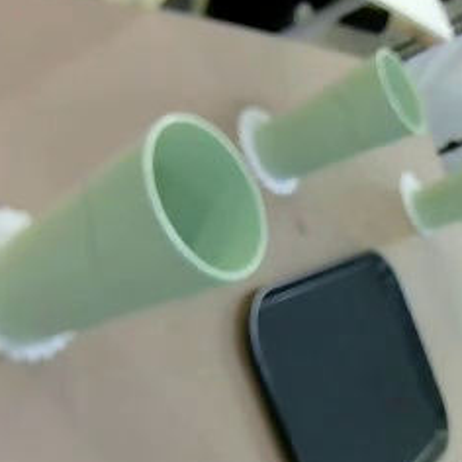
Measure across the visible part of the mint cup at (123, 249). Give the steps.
Real span ≈ 7.1 cm
Edges: (77, 191), (165, 301)
Apparent span = √((165 - 77)² + (301 - 191)²) = 141 px
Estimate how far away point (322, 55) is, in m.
0.933
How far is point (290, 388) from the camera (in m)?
0.637
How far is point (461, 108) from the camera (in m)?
3.156
